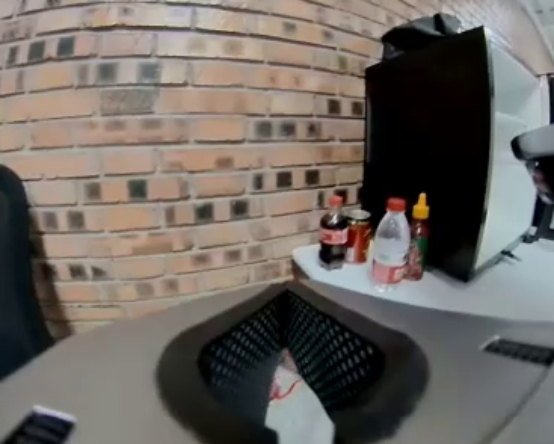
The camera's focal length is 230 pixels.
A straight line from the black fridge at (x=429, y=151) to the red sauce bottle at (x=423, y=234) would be 6.6in long.
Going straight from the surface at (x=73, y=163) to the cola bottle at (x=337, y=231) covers 21.8in.
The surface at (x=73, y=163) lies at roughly 14.2in from the camera.
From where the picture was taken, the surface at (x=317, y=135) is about 20.6in away.
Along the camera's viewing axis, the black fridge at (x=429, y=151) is 15.6in out.
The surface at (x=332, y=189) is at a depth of 23.3in.
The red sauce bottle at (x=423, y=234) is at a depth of 16.0in.
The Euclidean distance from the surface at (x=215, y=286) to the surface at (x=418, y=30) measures 30.9in.
